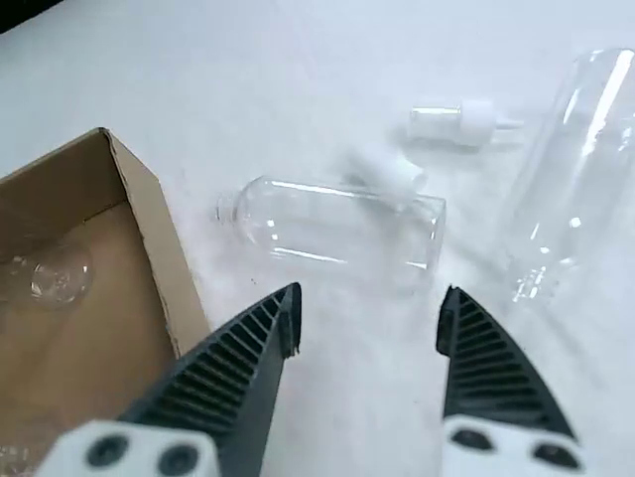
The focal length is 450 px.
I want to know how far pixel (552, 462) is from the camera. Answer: 7.2 cm
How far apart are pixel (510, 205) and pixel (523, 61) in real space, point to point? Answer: 9.3 cm
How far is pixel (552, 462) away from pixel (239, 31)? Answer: 31.6 cm
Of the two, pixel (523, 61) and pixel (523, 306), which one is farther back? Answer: pixel (523, 61)
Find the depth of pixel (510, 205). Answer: 22.1 cm
